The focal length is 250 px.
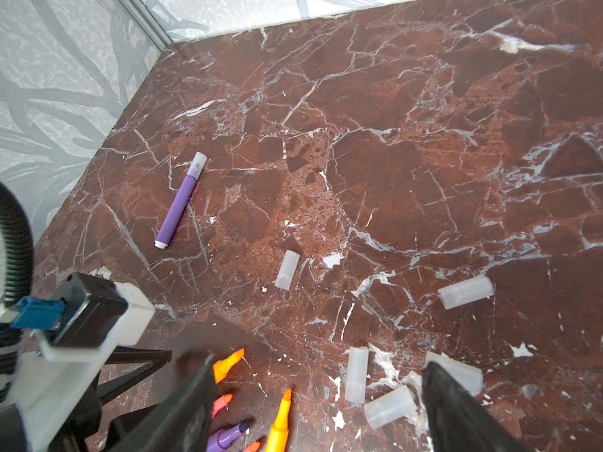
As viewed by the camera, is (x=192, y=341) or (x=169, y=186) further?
(x=169, y=186)

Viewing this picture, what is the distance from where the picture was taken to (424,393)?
0.092 metres

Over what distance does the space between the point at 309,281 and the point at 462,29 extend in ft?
1.099

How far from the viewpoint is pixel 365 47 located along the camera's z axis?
0.352m

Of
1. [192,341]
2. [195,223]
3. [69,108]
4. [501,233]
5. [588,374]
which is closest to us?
[588,374]

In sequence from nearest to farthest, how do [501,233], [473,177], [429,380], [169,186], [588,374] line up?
[429,380] < [588,374] < [501,233] < [473,177] < [169,186]

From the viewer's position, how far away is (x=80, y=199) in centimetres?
48.6

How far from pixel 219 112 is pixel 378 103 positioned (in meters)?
0.258

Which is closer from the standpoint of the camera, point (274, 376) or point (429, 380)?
point (429, 380)

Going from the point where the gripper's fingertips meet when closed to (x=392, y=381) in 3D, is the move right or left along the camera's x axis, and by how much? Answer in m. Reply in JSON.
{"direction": "right", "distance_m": 0.065}

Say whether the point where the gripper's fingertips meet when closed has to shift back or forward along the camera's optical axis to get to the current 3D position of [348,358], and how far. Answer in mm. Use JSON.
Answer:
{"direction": "forward", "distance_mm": 118}

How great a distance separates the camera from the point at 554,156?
20.8 cm

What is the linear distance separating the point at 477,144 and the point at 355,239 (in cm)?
14.7

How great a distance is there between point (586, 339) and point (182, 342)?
0.345 m

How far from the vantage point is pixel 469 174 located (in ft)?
0.755

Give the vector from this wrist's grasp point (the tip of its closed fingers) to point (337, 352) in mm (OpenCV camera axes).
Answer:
(25, 51, 123)

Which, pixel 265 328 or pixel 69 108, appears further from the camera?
pixel 69 108

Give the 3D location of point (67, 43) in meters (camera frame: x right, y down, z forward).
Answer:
(-0.450, -0.329, 0.521)

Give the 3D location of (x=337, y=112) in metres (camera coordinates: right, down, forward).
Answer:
(0.047, -0.136, 0.325)

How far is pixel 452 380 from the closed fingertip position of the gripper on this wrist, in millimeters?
45

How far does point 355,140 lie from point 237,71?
0.285 meters

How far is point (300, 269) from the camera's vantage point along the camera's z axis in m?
0.261

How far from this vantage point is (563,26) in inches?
9.80

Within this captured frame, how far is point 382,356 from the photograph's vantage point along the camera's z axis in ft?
0.667

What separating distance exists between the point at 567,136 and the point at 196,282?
1.287 feet

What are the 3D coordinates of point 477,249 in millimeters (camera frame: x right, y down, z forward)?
(148, 19, 204)

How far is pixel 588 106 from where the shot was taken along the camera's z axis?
0.212 m
